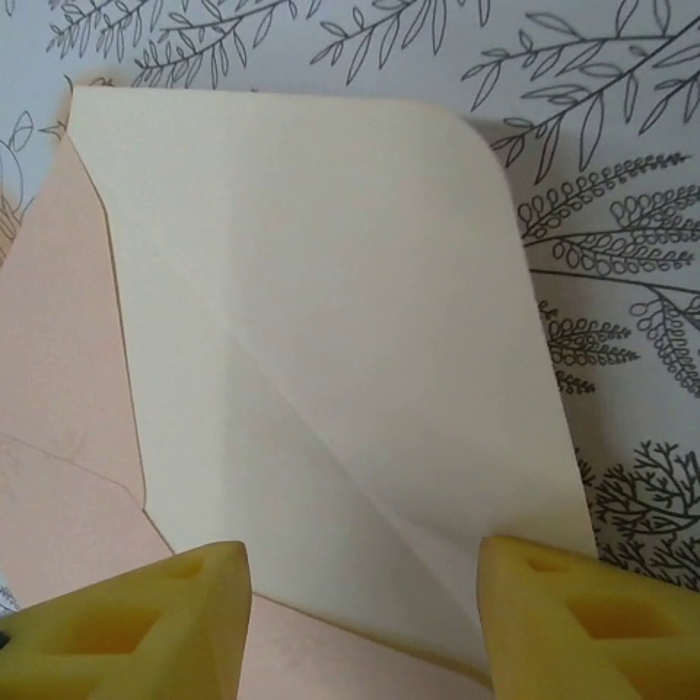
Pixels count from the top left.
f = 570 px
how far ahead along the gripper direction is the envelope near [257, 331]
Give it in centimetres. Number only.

3.4

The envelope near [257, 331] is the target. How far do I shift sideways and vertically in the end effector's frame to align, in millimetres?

left 21 and up 27

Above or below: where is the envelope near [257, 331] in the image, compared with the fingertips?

above

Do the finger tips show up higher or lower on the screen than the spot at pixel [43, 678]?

higher

